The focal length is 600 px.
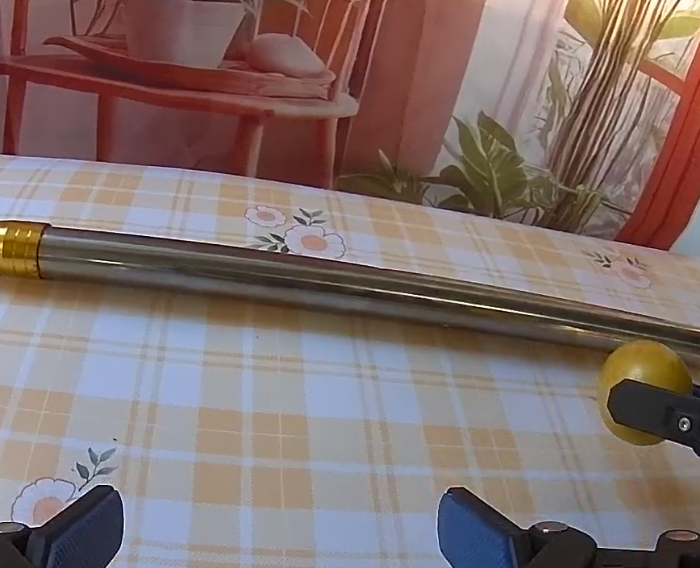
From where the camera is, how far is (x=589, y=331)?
13.60 inches

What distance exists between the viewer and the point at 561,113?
0.699 m

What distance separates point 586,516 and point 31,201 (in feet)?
1.223

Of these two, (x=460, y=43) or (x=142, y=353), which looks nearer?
(x=142, y=353)

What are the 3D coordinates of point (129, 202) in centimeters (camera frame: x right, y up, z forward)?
(-14.1, 5.5, 37.2)

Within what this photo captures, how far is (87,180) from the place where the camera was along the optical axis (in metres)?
0.386

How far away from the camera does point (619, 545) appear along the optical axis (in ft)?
0.825

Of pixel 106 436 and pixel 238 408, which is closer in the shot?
pixel 106 436

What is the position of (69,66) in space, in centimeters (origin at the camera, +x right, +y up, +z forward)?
(-32.7, 27.2, 63.9)

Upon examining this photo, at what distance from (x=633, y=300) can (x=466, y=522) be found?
1.196ft

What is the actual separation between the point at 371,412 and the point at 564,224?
589 mm

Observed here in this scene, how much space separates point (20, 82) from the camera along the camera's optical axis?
64.1cm

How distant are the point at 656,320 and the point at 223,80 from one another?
52.8 centimetres

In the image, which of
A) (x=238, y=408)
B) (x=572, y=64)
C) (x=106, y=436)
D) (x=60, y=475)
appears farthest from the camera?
(x=572, y=64)

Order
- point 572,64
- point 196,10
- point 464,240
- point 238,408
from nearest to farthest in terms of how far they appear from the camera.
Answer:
point 238,408
point 464,240
point 196,10
point 572,64

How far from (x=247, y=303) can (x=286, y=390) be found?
61 millimetres

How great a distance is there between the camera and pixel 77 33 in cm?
61.3

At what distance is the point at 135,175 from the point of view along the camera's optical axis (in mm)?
407

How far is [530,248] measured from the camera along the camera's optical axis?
451mm

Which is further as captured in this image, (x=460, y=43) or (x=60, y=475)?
(x=460, y=43)

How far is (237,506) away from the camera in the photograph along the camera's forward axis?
22.4cm

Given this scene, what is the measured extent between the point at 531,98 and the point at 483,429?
0.523 metres

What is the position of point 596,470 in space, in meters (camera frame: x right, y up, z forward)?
(0.131, -0.093, 0.286)
